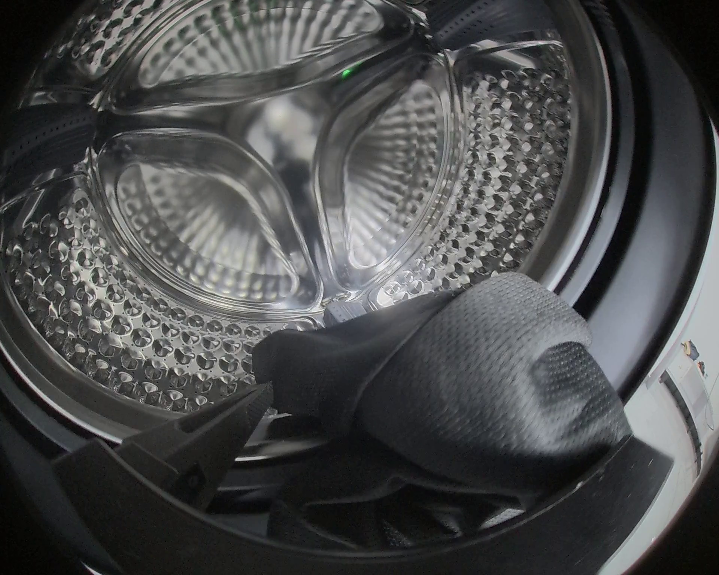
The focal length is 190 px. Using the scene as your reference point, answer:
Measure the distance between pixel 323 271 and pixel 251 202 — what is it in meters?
0.14

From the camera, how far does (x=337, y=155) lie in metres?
0.20

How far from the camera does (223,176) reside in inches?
6.74

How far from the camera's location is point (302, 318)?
0.31 meters

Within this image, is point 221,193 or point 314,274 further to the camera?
point 314,274

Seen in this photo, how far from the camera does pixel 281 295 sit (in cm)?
28.9

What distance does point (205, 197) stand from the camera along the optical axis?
17.4 centimetres

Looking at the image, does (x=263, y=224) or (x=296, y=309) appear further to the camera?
(x=296, y=309)

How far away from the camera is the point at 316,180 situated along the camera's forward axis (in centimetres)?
20.8

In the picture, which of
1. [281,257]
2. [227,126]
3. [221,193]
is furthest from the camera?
[281,257]

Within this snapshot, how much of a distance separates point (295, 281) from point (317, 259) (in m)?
0.05

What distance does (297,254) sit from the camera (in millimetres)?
257

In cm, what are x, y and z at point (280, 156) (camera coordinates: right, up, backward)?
(-8.5, 14.1, -17.8)

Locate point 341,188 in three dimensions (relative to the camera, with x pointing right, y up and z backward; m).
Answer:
(-0.022, 0.123, -0.225)

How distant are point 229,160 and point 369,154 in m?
0.16

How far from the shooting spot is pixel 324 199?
0.23 m

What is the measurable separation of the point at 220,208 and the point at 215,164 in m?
0.05

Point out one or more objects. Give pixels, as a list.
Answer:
- steel drum (211, 224)
